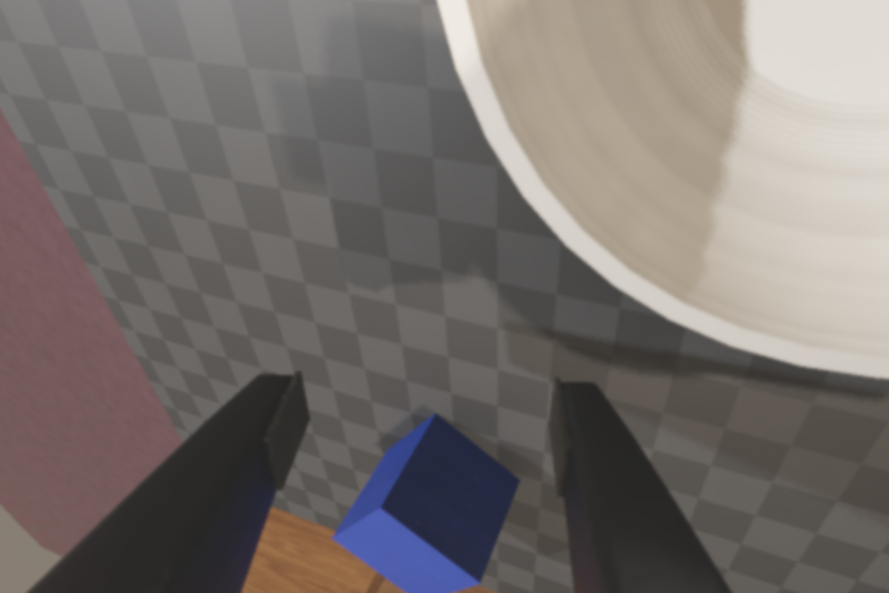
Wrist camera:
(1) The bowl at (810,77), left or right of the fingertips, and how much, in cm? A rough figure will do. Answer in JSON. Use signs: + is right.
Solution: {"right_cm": 5}
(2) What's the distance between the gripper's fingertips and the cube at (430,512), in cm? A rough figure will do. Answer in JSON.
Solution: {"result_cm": 5}
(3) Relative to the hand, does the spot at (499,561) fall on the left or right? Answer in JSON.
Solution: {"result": "right"}
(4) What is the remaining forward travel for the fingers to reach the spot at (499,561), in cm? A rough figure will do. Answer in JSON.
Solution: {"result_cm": 4}
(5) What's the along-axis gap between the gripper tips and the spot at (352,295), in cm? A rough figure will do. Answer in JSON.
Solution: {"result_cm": 4}
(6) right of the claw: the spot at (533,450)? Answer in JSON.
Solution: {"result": true}
